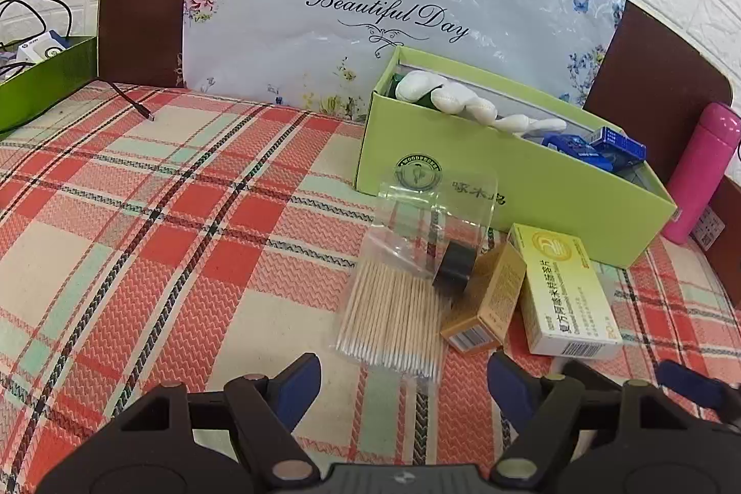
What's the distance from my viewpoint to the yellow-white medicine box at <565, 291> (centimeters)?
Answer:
25.1 centimeters.
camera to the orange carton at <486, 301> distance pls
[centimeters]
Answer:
21.1 centimeters.
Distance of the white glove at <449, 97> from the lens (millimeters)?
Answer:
240 millimeters.
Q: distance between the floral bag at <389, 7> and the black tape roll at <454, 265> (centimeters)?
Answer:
29.1 centimeters.
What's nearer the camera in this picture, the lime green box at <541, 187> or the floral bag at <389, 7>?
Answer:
The lime green box.
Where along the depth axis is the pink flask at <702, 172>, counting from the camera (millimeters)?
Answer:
356 millimeters.
